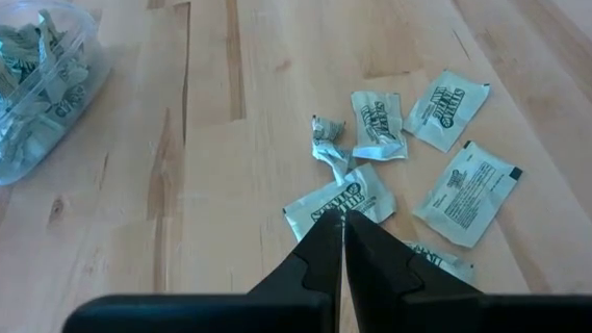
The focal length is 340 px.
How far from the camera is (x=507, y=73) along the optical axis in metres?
0.22

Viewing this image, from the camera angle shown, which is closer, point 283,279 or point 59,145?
point 283,279

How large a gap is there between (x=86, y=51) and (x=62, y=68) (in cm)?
2.8

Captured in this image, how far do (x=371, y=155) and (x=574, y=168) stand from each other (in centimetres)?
11.5

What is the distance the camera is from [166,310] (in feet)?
0.12

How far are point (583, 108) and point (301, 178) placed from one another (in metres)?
0.18

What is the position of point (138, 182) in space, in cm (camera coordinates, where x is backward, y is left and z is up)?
(-22.2, 10.1, -1.0)

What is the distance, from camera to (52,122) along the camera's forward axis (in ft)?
0.78

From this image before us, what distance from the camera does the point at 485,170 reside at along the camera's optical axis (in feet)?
0.62

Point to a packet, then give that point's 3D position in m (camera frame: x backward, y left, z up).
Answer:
[339,198], at (-0.192, -0.025, -0.018)

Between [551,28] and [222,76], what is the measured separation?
250 millimetres

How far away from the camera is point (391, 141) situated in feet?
0.66

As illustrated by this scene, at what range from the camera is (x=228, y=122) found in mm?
237

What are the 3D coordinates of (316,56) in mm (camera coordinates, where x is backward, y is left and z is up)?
(-258, -16, 84)

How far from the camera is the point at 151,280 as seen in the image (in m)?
0.19

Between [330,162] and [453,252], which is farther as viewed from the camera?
[330,162]

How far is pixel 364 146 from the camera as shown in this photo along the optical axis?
0.20 metres
